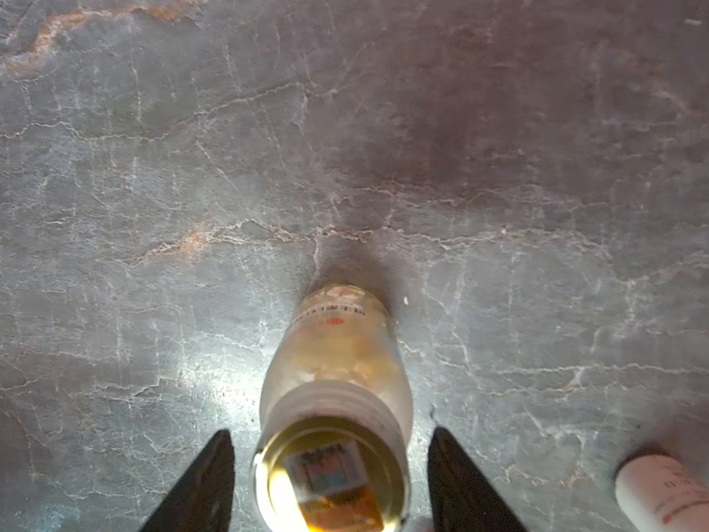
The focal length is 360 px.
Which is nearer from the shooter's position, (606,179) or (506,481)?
(606,179)

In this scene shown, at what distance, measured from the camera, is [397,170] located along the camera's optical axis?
0.549 feet

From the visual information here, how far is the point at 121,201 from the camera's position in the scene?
0.557ft

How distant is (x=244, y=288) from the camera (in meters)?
0.18

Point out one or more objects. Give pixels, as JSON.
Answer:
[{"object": "clear bottle", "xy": [332, 375]}]

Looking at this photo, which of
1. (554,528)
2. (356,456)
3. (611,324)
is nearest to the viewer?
(356,456)

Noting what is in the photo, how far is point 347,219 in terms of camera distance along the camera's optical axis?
0.17 m

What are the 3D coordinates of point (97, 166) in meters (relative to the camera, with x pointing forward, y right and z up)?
(0.166, -0.128, 0.046)

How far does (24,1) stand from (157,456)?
8.86 inches

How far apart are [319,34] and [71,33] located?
0.389 feet

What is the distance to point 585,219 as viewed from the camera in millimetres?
172

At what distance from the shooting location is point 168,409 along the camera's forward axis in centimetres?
19.1

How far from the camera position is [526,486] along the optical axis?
0.647 feet

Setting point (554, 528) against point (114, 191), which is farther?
point (554, 528)

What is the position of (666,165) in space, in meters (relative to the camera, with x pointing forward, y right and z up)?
(0.167, 0.136, 0.042)

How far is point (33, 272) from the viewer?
0.18m

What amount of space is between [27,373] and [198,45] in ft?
0.62

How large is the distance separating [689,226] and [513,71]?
102mm
